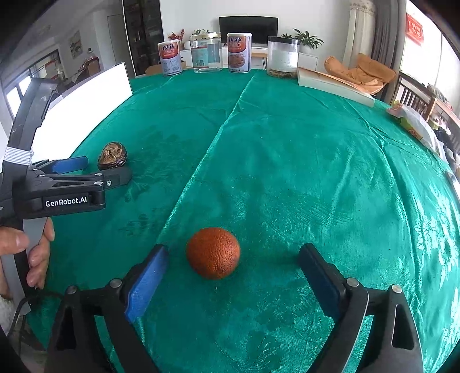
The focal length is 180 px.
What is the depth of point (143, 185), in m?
0.164
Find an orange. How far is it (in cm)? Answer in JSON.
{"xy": [213, 249], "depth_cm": 10.0}
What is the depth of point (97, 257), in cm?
11.8
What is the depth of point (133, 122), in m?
0.253
